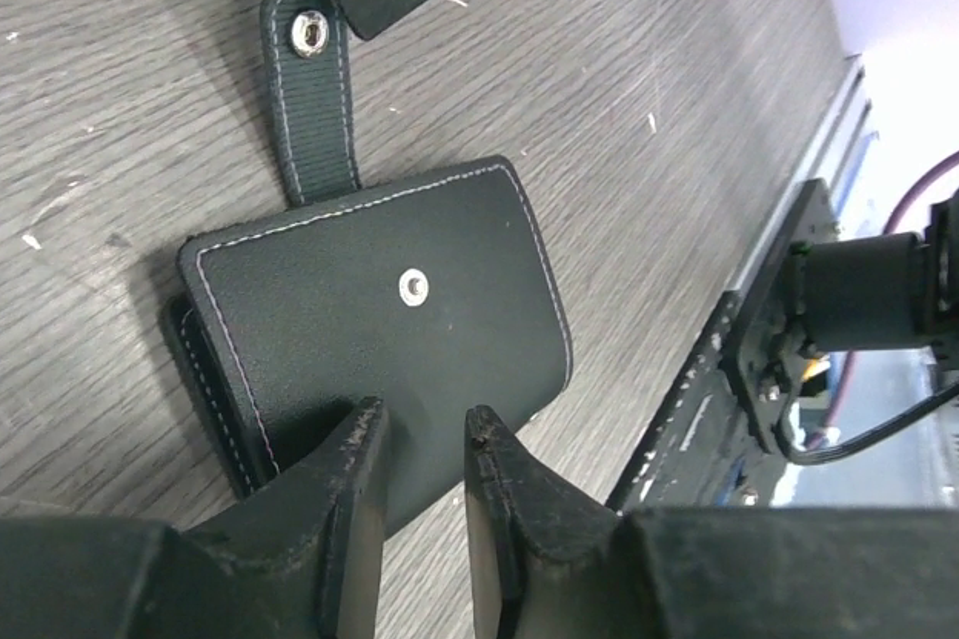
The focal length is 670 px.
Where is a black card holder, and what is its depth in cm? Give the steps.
Pixel: (378, 294)
Edge pixels: (332, 201), (419, 512)
Size in the image = √((419 - 332)² + (512 - 201)²) = 323 px
Actual size ≈ 7.7 cm
Distance from the camera = focal length × actual size / size in the image = 670 × 7.7 / 323 = 16.0 cm
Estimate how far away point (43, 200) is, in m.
0.12
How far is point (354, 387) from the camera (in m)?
0.15
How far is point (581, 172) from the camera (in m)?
0.25
